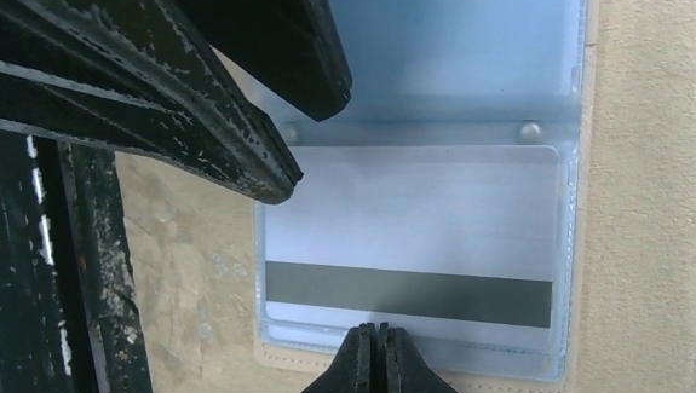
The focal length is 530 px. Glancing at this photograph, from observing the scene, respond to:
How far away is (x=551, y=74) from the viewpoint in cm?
13.0

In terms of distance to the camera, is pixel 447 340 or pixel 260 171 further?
pixel 447 340

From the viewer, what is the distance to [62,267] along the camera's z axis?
0.704 ft

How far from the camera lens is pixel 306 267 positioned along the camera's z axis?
0.532 feet

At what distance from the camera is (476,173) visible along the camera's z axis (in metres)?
0.140

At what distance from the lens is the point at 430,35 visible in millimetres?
144

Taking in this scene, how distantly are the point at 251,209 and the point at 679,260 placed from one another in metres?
0.131

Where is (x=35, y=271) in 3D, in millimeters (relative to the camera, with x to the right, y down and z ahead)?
(-124, 30, 216)

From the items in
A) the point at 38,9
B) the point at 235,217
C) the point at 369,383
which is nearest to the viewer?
the point at 38,9

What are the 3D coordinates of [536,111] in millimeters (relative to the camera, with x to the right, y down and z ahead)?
(49, -22, 134)

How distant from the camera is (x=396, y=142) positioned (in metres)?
0.149

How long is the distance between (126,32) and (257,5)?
0.043 m

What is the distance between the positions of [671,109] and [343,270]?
0.100 m

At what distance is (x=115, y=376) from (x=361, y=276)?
0.405 ft

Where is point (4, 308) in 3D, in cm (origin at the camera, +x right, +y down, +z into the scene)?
(-14.1, 4.7, 22.4)

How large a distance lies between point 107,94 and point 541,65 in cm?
9.9

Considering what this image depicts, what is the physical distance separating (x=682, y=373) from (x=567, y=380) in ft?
0.101

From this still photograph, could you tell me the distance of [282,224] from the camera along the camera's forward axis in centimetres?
16.3

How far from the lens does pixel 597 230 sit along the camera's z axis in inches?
5.52

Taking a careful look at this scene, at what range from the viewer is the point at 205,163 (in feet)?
0.369

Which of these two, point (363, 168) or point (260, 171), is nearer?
point (260, 171)

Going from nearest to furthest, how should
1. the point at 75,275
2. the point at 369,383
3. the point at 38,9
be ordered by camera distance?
the point at 38,9, the point at 369,383, the point at 75,275

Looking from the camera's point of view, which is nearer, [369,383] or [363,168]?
[369,383]
